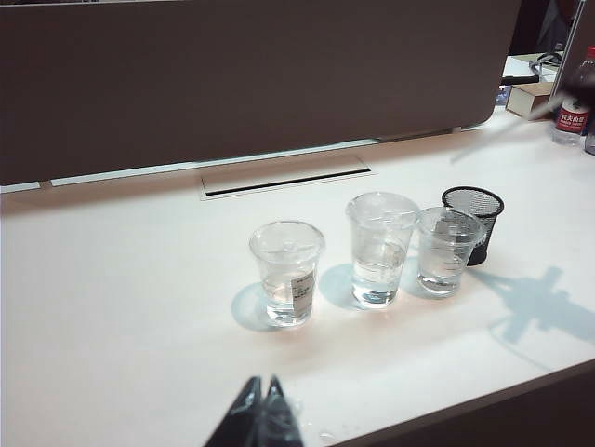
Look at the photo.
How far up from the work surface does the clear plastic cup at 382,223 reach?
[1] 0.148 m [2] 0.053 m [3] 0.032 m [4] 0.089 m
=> [1] 0.148 m
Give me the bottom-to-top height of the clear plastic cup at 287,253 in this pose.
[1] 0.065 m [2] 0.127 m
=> [2] 0.127 m
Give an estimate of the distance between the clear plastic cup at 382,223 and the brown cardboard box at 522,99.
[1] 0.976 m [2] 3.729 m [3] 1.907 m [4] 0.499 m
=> [1] 0.976 m
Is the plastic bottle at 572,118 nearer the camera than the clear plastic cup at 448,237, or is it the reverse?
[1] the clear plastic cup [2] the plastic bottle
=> [1] the clear plastic cup
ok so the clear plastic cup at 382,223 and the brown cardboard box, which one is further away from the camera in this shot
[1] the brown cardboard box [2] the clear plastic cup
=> [1] the brown cardboard box
